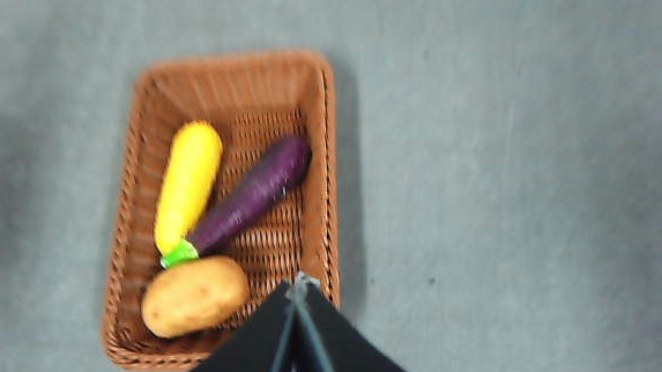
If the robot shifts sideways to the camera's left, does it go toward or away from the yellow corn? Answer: toward
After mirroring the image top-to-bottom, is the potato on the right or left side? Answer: left
